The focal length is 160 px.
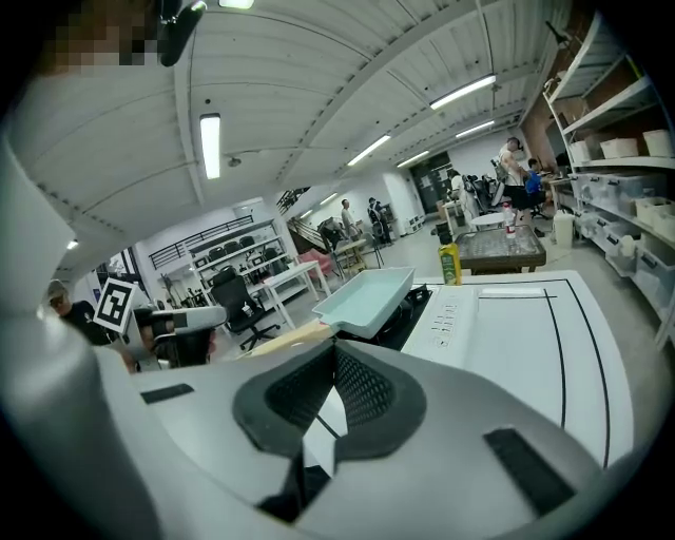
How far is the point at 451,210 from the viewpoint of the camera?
3925 mm

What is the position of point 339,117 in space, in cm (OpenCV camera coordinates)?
(2.5, -261.0, 221.4)

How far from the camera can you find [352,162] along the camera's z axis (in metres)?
3.536

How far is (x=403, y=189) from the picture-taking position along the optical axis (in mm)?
5253

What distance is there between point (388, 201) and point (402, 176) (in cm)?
137.2

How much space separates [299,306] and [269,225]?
220.1cm

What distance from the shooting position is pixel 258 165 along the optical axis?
2845 mm

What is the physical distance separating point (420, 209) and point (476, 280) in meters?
6.366

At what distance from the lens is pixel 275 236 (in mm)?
3602

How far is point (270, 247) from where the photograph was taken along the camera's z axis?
12.310ft

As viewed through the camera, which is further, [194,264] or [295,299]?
[295,299]

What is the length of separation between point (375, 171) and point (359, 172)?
2.015ft

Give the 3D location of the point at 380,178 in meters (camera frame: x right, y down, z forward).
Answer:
(1.431, -2.910, 4.881)

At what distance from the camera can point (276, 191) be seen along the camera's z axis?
3959 mm

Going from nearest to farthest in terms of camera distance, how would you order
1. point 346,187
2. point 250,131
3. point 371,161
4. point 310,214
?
point 250,131
point 371,161
point 346,187
point 310,214

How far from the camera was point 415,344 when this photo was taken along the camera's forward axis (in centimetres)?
21.8

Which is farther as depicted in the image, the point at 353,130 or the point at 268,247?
the point at 268,247

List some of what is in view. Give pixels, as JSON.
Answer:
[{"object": "pan", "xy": [369, 296]}]
